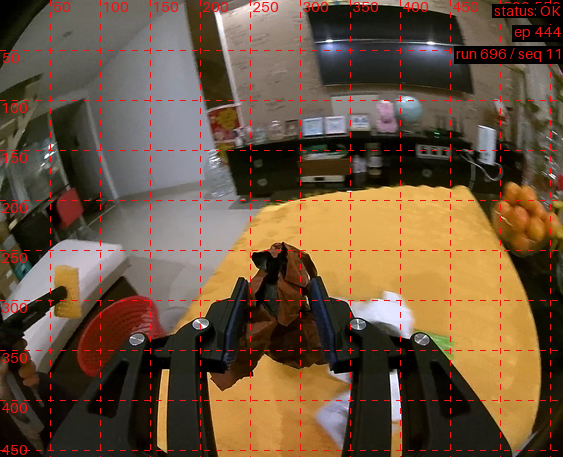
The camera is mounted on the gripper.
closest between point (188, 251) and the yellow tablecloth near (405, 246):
yellow tablecloth near (405, 246)
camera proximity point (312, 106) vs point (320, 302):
point (320, 302)
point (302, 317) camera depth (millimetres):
108
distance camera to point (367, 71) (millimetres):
1119
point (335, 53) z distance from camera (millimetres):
1094
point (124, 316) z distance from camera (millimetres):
356
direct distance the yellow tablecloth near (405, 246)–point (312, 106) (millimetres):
1529
